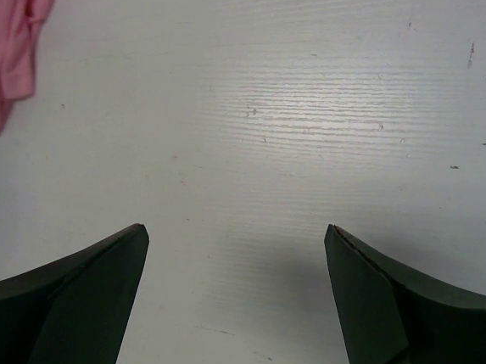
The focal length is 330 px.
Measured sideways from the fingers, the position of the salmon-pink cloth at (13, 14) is 0.214 m left.
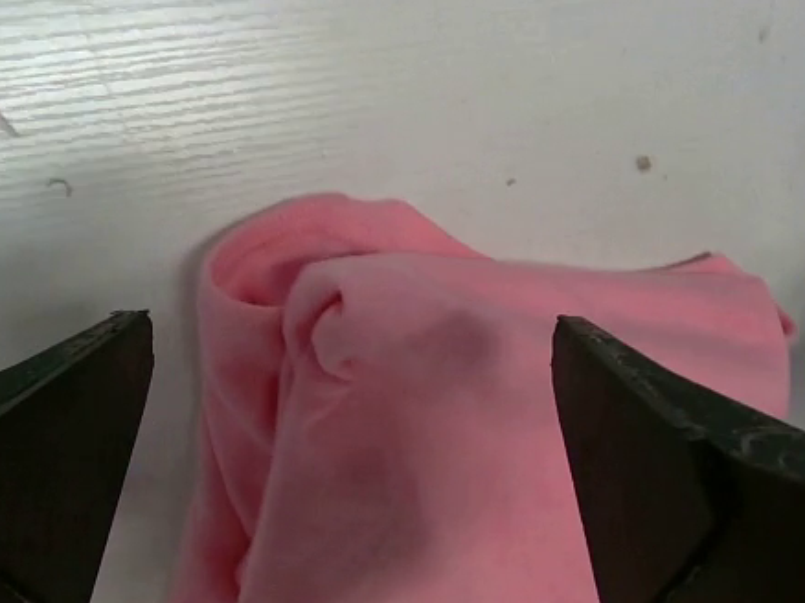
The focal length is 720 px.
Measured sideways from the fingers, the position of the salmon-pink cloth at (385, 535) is 0.008 m right.
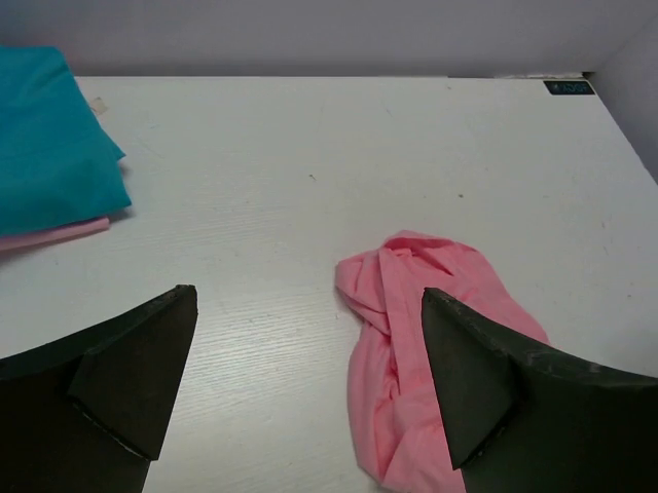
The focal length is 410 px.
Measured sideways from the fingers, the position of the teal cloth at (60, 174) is 0.233 m left.
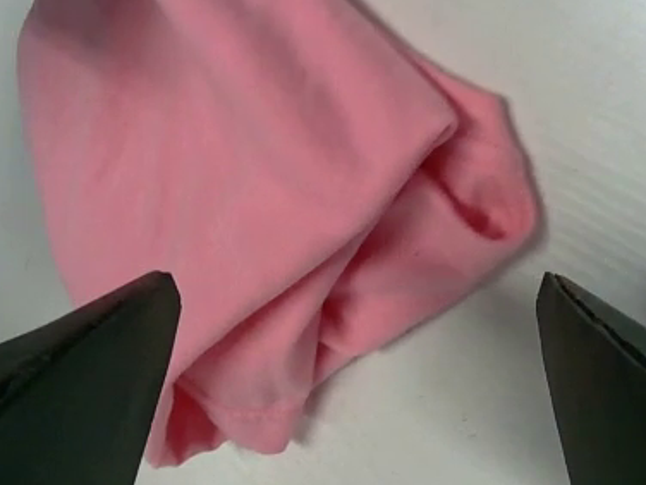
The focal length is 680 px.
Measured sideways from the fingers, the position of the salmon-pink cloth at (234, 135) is 0.046 m left.
